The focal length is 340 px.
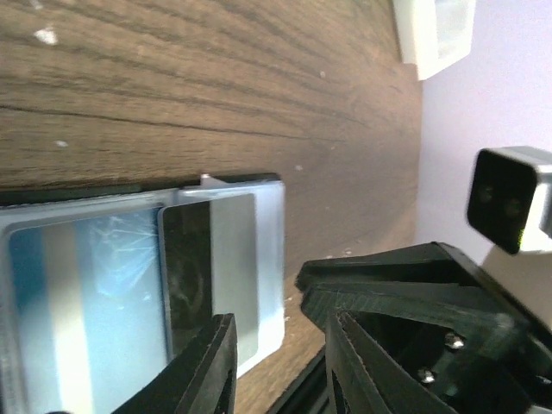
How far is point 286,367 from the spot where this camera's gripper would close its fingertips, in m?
0.164

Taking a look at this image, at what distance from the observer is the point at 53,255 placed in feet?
0.314

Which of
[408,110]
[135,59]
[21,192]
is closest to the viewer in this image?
[21,192]

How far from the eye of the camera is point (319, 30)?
0.243 m

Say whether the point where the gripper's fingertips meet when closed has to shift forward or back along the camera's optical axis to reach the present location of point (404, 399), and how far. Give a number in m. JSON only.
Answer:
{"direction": "back", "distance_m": 0.044}

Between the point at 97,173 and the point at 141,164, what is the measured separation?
0.018 metres

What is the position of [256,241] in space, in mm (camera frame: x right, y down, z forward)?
(-12, 16, 172)

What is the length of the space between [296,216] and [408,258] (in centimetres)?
8.5

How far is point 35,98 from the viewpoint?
3.74 inches

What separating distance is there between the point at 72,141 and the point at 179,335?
82mm

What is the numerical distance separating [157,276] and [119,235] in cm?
2.2

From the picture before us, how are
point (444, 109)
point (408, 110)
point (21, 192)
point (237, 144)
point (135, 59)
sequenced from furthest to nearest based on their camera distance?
point (444, 109), point (408, 110), point (237, 144), point (135, 59), point (21, 192)

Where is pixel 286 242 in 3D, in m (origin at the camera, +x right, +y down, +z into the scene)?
(0.005, 0.022, 0.226)

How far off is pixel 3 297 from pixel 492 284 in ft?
0.628

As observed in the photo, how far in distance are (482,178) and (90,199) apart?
16.9 cm

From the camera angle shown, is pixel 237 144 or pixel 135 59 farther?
pixel 237 144

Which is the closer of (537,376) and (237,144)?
(537,376)

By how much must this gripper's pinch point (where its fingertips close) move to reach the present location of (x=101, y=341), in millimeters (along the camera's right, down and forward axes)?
(-58, 8, 14)

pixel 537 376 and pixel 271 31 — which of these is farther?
pixel 271 31

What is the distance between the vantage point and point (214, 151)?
0.159 m

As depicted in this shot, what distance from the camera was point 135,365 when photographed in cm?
12.0

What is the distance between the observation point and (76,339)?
10.2 centimetres

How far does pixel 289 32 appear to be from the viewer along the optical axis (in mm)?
208

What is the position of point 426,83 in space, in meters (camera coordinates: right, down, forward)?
(0.284, -0.245, 0.648)

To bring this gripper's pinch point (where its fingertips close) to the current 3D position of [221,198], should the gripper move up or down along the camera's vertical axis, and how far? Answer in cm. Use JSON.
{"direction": "up", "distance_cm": 4.0}

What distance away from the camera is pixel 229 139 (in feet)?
0.552

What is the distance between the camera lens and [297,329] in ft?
0.821
